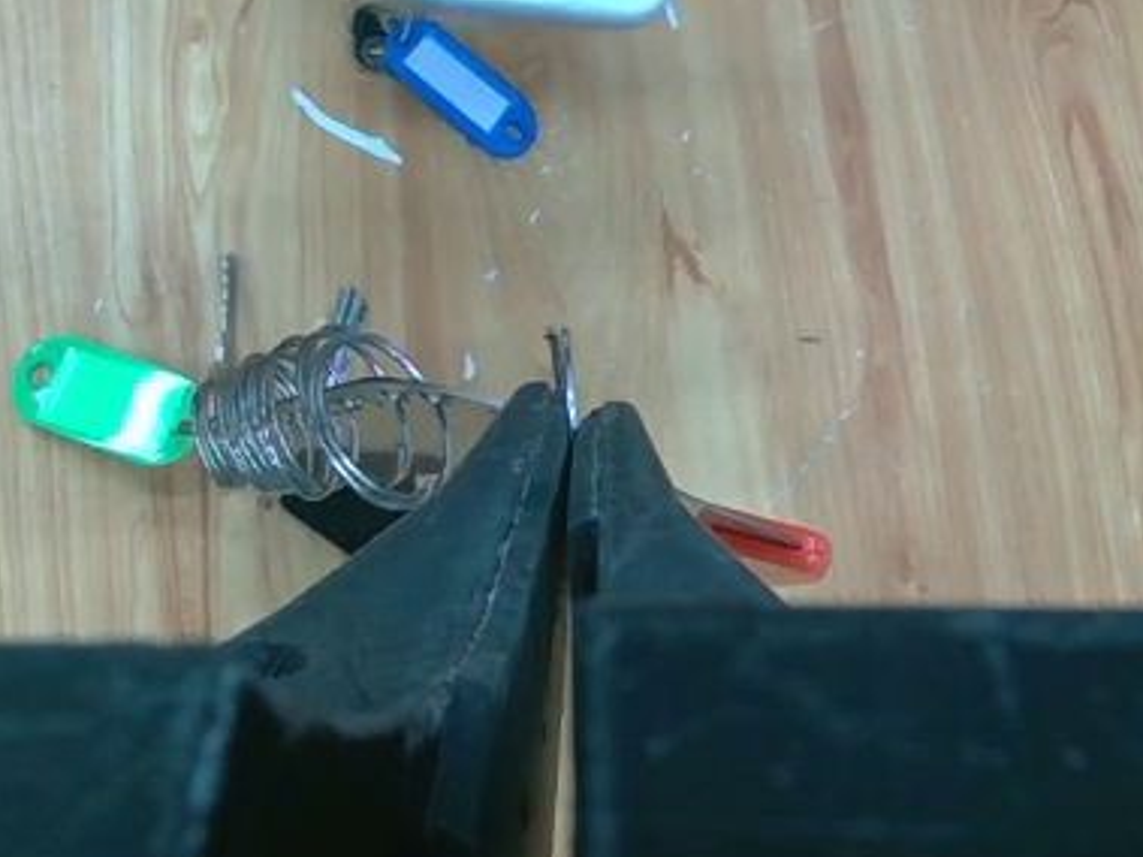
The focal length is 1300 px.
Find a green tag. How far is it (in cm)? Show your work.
Pixel: (101, 396)
Endpoints: (20, 370), (186, 425)
Apparent size = sqrt((186 - 20)^2 + (425 - 370)^2) = 175 px
Actual size: about 4.0 cm
Distance from the camera = focal length * actual size / apparent size = 1300 * 4.0 / 175 = 29.7 cm
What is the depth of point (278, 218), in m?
0.33
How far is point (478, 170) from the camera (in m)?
0.36
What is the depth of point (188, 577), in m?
0.31
